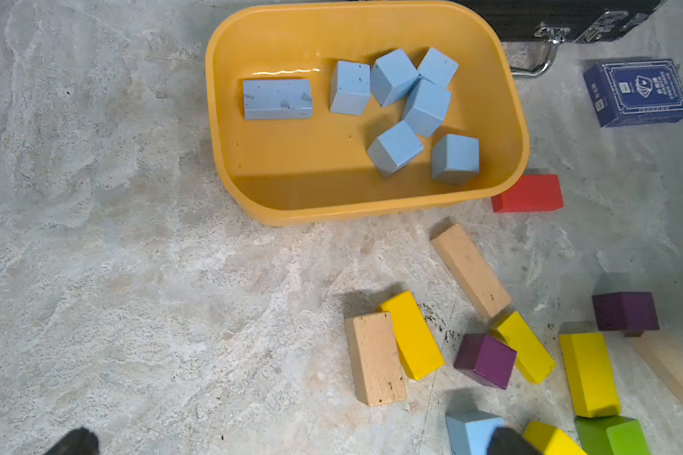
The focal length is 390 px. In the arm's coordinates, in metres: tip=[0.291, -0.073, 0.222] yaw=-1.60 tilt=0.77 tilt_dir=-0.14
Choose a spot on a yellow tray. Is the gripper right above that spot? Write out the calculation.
Yellow tray: at (367, 8)
Going straight down, the gripper lands at: (259, 374)
Offset right in the image ≈ 0.080 m
Offset up in the image ≈ 0.267 m
Image right, in the arm's axes = (cos(yaw), sin(yaw)) = (cos(-1.60), sin(-1.60)) = (-0.029, -1.000)
Image up, in the arm's axes = (-sin(yaw), cos(yaw)) = (1.000, -0.029)
Move = offset right * image right + offset up * image up = 0.080 * (-0.029, -1.000) + 0.267 * (1.000, -0.029) = (0.265, -0.088) m
Target = tip + move = (0.291, -0.073) + (0.265, -0.088) = (0.556, -0.161) m
Length of the move = sqrt(0.265^2 + (-0.088)^2) = 0.279 m
Lined up (within 0.02 m)? 0.279 >= 0.02, so no
